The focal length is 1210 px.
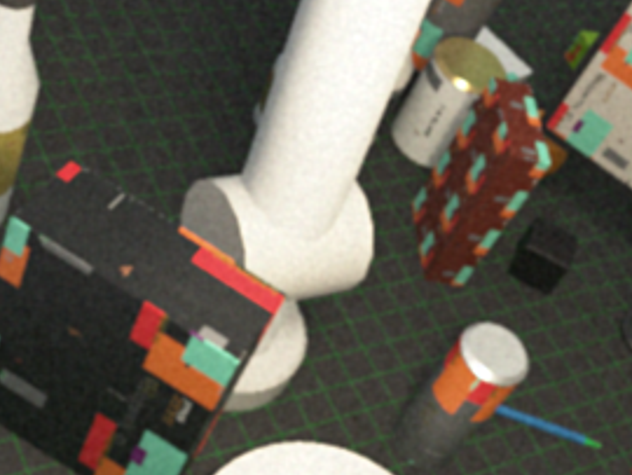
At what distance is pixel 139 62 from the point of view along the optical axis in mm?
1110

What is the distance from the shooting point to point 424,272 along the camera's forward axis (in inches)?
41.88

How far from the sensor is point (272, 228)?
791 millimetres

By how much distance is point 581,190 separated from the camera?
1.219 metres

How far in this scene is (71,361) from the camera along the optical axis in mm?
756

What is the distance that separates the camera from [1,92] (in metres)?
0.824

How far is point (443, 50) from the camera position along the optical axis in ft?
3.597

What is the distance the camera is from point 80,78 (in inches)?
42.18

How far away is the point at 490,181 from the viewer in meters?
0.968
